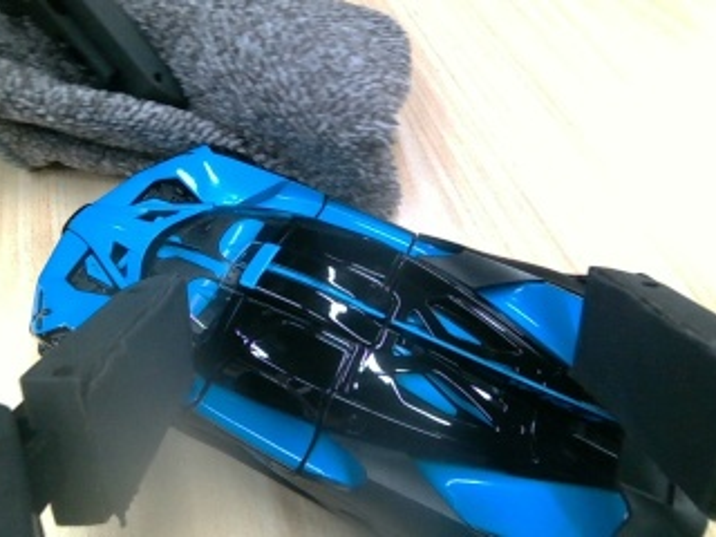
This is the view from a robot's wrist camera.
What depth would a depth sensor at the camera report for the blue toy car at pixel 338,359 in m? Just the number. 0.086
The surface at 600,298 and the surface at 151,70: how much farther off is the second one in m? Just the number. 0.048
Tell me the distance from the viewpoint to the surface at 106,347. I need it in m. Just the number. 0.063
